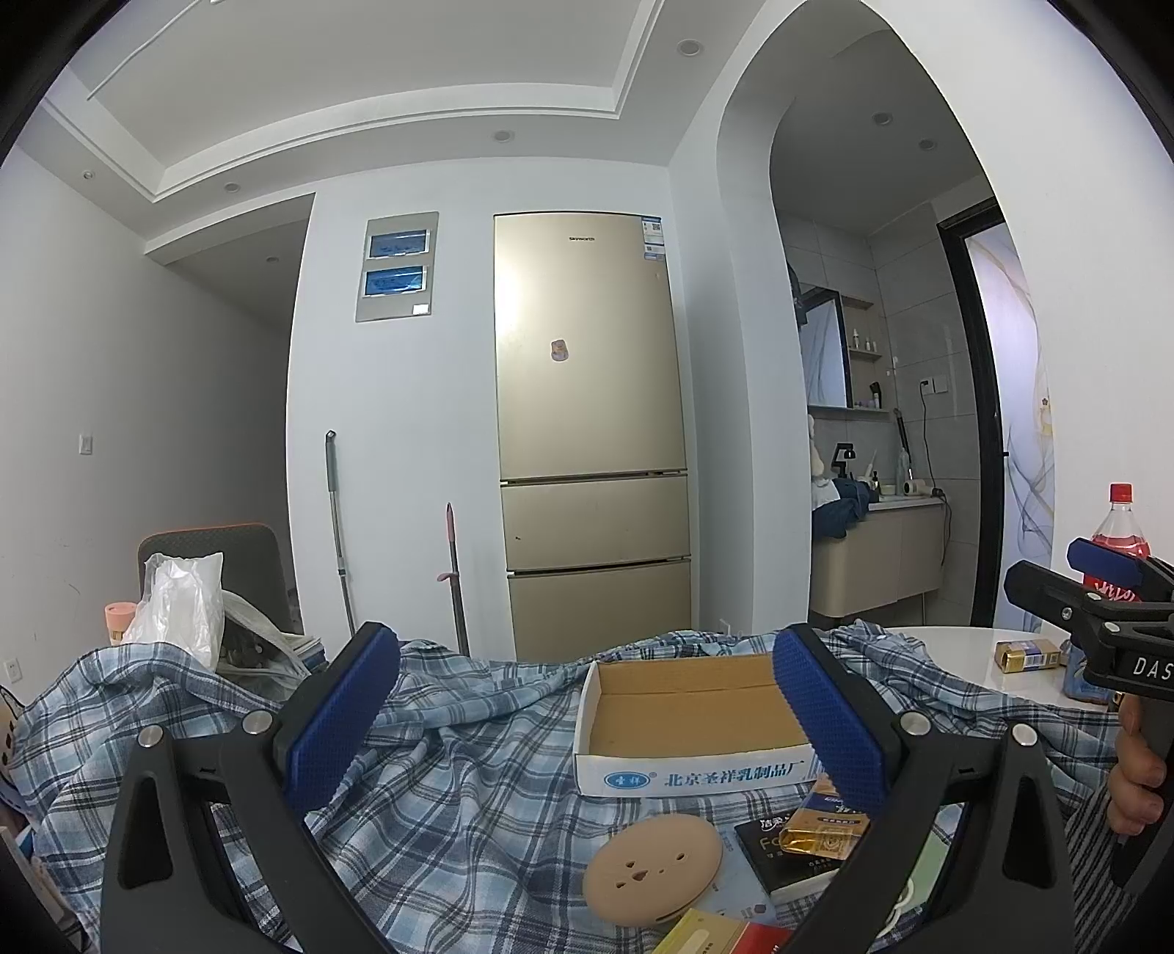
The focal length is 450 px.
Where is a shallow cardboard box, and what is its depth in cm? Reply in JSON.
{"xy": [703, 723], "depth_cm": 37.4}
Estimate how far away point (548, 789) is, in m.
0.292
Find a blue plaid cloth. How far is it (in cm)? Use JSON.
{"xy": [470, 862], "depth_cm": 19.1}
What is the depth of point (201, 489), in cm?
211.0
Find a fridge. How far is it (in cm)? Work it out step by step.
Location: (588, 376)
Edges: (499, 439), (683, 431)
Apparent size = √((683 − 499)² + (439 − 431)²) = 184 px
True size ≈ 51.5 cm
Distance from the camera = focal length × true size / apparent size = 450 × 51.5 / 184 = 126.0 cm
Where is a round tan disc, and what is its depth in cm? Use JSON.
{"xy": [658, 866], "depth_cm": 17.7}
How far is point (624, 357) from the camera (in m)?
1.228
